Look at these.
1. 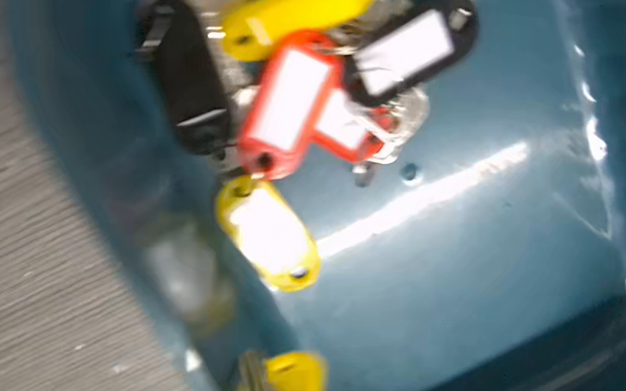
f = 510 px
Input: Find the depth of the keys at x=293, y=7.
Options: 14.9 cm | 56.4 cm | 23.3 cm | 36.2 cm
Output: 14.9 cm
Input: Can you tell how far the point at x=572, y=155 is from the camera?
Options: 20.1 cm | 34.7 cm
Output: 20.1 cm
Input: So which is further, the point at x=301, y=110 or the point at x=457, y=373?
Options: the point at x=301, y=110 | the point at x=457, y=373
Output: the point at x=457, y=373
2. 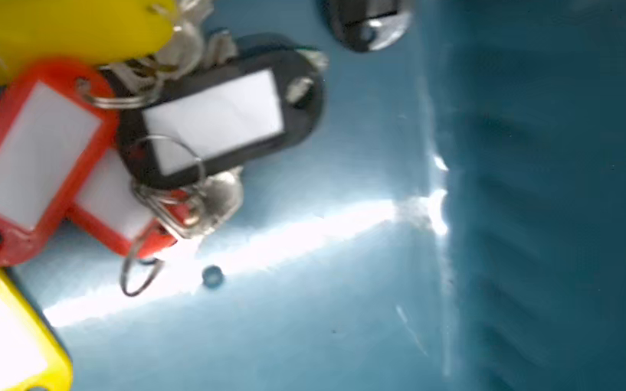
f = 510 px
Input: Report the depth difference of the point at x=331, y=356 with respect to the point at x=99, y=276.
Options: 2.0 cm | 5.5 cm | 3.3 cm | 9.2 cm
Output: 3.3 cm
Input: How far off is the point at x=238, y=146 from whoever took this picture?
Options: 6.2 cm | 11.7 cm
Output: 11.7 cm
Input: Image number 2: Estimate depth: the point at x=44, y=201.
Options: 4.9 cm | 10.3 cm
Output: 10.3 cm
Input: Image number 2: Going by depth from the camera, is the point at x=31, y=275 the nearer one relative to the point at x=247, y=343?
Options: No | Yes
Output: Yes
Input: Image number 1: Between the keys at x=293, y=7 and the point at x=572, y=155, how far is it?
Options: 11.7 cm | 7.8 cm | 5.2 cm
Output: 11.7 cm
